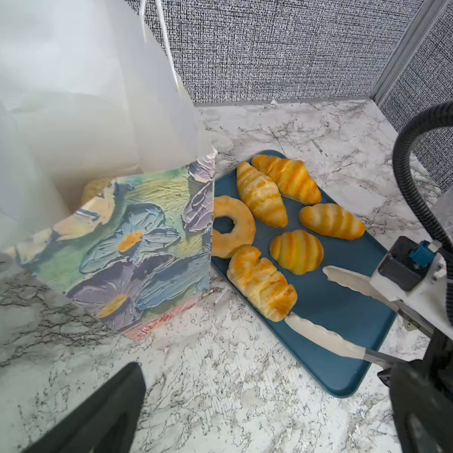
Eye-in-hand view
Which side of the fingers is the fake bread near x=296, y=250 on, and how far over?
A) right by 5.5 cm
B) left by 5.5 cm

A

Teleop check — nudging the hand 20 cm forward, would it still be short of the blue tray near x=334, y=309?
A) No
B) Yes

B

What's the lateral misalignment of the blue tray near x=334, y=309 relative to the jaws?
A) left by 11.8 cm
B) right by 11.8 cm

B

How much farther forward along the tool axis is the fake bread near x=296, y=250 than the fingertips?
A) 55.1 cm
B) 28.2 cm
C) 14.4 cm

B

